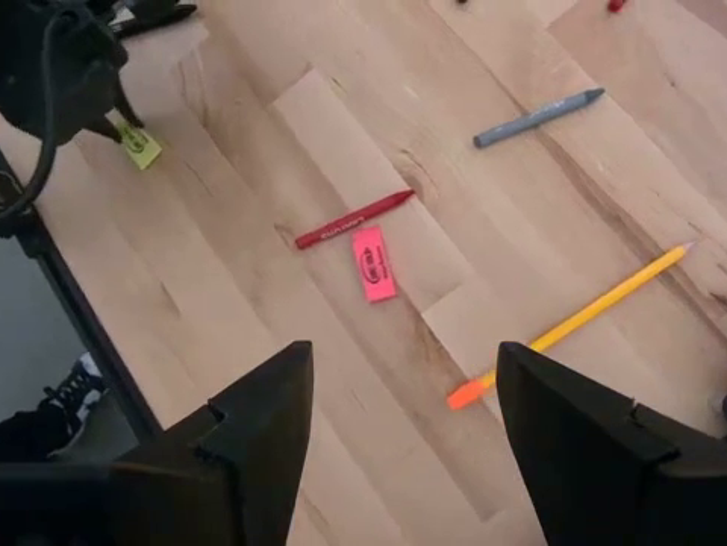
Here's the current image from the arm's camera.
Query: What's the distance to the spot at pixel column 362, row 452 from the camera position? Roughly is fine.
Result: 32 centimetres
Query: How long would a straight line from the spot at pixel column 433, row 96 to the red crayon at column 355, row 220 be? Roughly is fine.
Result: 10 centimetres
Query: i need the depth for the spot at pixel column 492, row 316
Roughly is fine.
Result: 32 centimetres
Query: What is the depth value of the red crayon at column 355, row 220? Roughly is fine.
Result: 34 centimetres
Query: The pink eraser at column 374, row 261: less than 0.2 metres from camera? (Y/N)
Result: N
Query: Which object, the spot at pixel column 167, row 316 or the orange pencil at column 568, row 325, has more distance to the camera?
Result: the spot at pixel column 167, row 316
